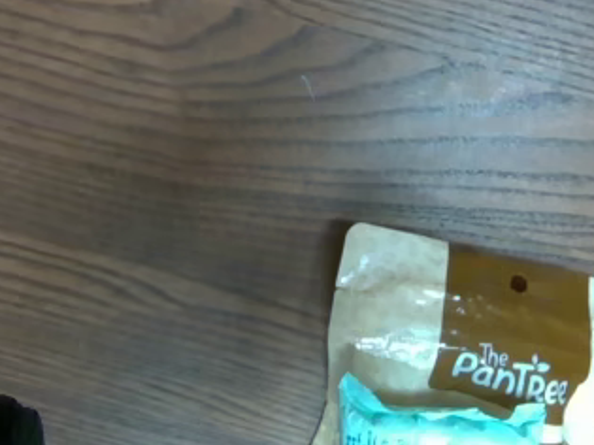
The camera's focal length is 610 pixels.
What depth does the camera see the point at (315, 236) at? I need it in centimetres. around 27.6 cm
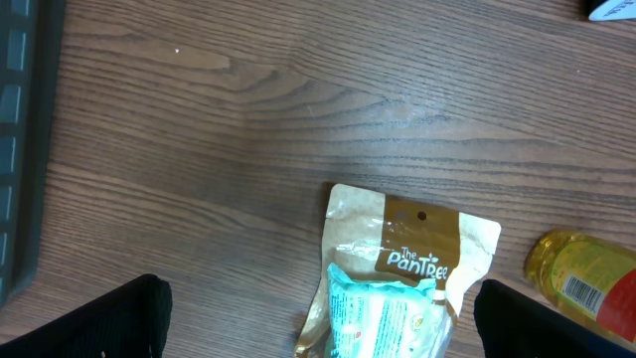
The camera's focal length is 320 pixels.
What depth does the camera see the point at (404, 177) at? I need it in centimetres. around 27.3 cm
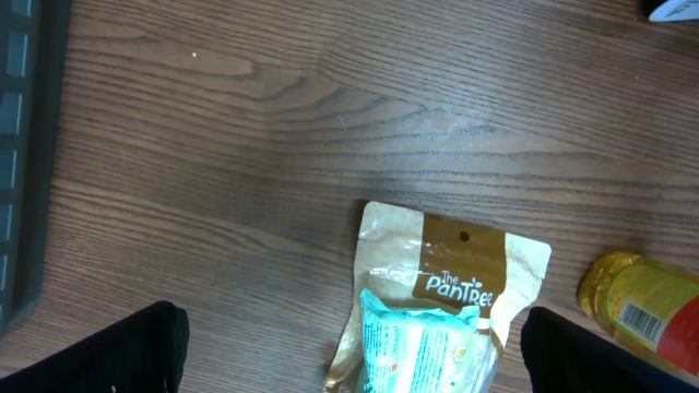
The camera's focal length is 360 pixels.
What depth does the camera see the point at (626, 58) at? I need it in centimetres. around 25.6 cm
